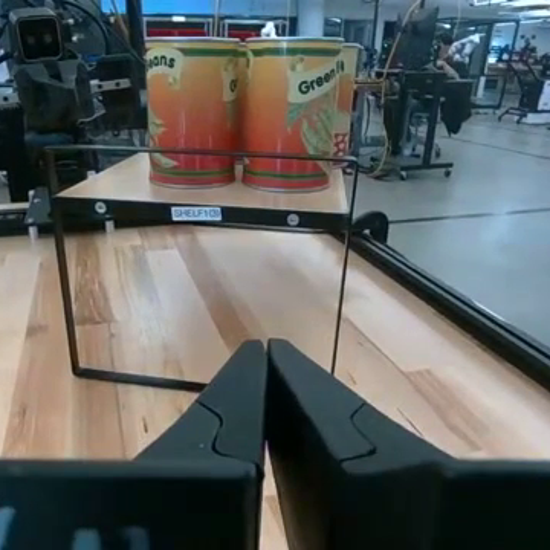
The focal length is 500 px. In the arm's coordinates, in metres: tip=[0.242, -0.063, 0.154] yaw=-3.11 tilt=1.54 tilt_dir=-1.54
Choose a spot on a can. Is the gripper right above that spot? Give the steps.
Can: at (191, 63)
Going straight down, the gripper lands: below the image
Error right in the image: about -0.027 m
Error up in the image: about 0.278 m
Image right, in the arm's axes = (cos(yaw), sin(yaw)) = (cos(-3.11), sin(-3.11)) = (-1.000, -0.032)
Image up, in the arm's axes = (-sin(yaw), cos(yaw)) = (0.032, -1.000)
Move = error right * image right + error up * image up = -0.027 * (-1.000, -0.032) + 0.278 * (0.032, -1.000) = (0.036, -0.277) m
New position = tip + move = (0.242, -0.063) + (0.036, -0.277) = (0.278, -0.340) m
Distance to move = sqrt(0.036^2 + (-0.277)^2) = 0.279 m
Lined up (within 0.02 m)? 0.279 >= 0.02, so no
